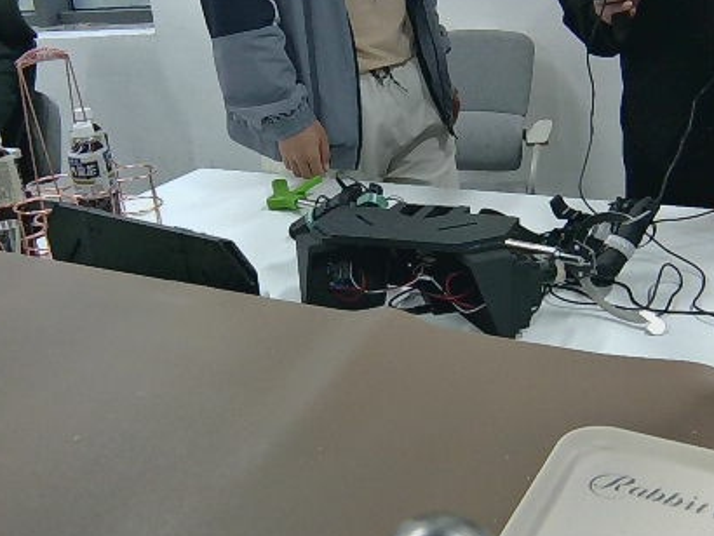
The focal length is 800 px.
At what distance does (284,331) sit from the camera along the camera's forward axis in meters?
0.792

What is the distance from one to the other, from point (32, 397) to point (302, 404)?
0.812 feet

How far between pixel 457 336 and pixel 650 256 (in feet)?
1.655

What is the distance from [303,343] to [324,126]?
36.22 inches

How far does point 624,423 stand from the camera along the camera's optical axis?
60.3 cm

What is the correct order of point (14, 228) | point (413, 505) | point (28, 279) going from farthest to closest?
point (14, 228) → point (28, 279) → point (413, 505)

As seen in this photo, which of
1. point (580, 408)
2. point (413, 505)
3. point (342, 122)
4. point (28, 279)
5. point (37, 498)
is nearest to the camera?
point (413, 505)

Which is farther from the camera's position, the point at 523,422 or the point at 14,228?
the point at 14,228

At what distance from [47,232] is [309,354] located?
559 millimetres

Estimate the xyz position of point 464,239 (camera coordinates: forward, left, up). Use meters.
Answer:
(0.909, -0.121, 0.033)

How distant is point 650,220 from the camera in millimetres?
1026

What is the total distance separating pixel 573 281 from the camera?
1.051 m

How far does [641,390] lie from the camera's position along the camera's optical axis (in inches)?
25.14

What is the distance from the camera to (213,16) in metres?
1.518

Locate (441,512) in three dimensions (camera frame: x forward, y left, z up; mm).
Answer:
(529, -56, -161)

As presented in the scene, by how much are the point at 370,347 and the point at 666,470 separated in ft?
0.952

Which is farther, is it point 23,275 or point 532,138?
point 532,138

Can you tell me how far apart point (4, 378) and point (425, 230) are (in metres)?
0.474

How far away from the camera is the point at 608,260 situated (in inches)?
39.47

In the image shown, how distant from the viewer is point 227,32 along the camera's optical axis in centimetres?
151.2

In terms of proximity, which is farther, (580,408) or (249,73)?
(249,73)

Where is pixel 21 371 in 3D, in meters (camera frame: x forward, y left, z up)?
(0.765, 0.316, -0.098)

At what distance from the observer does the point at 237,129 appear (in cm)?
163.4
